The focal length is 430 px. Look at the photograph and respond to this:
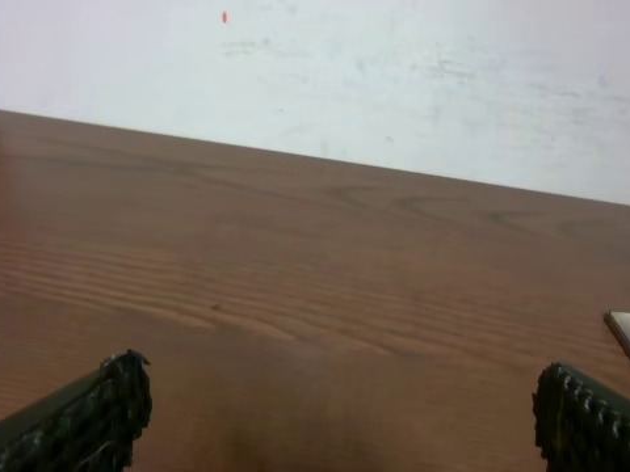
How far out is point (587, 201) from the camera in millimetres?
573

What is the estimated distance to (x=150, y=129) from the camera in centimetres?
61.0

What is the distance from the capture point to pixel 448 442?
25.9cm

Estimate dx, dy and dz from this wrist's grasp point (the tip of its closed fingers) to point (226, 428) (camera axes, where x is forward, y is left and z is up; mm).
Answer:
(162, 58, -81)

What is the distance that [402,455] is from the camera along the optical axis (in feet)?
0.82

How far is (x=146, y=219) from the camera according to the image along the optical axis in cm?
43.5

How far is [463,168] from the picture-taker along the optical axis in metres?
0.58

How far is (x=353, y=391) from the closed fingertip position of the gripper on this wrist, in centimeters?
20.4

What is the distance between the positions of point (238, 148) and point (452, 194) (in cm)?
29.7

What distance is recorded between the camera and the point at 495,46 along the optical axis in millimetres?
494

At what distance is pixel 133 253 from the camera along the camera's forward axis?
0.39 m

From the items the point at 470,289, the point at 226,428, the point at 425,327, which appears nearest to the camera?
the point at 226,428

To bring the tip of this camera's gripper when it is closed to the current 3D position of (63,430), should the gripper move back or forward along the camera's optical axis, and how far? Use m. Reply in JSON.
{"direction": "back", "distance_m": 0.020}

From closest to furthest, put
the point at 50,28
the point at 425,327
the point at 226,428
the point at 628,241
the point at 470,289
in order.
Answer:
the point at 226,428
the point at 425,327
the point at 470,289
the point at 628,241
the point at 50,28

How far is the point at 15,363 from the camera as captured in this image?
0.28 metres

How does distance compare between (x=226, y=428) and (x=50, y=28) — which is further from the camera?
(x=50, y=28)

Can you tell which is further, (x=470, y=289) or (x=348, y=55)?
(x=348, y=55)

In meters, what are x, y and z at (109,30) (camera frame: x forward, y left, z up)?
(0.542, 0.253, 0.254)

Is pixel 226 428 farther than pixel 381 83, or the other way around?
pixel 381 83

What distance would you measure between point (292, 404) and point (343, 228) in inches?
8.64

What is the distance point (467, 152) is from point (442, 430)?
0.41 metres

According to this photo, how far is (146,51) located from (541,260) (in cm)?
53.4

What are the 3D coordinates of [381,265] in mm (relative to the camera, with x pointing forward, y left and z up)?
(405, -64, -28)

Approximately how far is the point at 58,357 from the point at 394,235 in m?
0.31

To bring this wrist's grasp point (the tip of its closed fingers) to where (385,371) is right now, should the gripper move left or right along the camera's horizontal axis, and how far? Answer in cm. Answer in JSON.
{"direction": "right", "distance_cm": 4.5}

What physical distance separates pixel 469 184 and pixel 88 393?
569 millimetres

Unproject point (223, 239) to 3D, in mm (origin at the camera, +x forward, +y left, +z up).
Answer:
(419, 87, -3)
